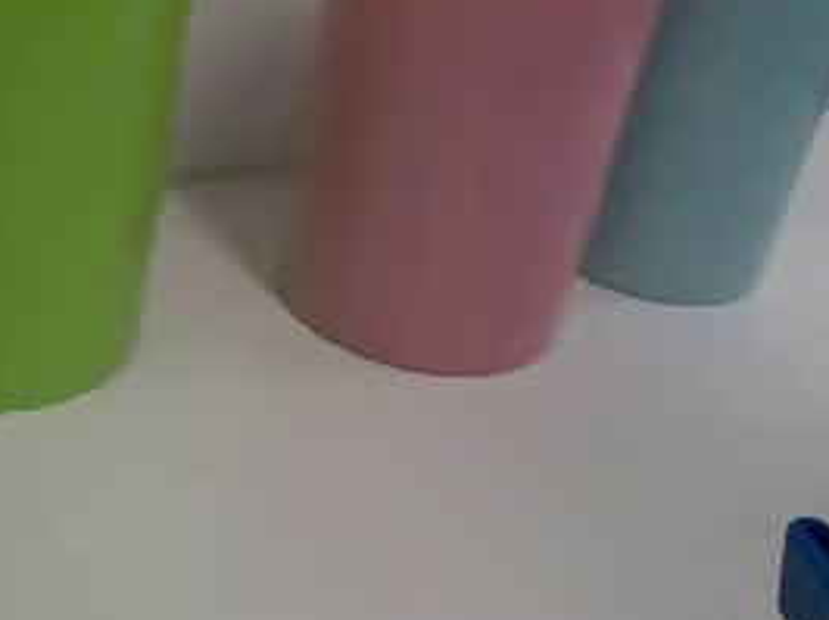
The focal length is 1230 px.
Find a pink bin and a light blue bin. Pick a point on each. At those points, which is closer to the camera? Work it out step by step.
Pink bin: at (478, 66), depth ≈ 52.4 cm
Light blue bin: at (761, 4), depth ≈ 62.2 cm
Depths: 52.4 < 62.2
Closer to the camera: pink bin
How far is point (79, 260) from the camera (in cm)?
49.1
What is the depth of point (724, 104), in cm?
64.6
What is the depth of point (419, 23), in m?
0.524
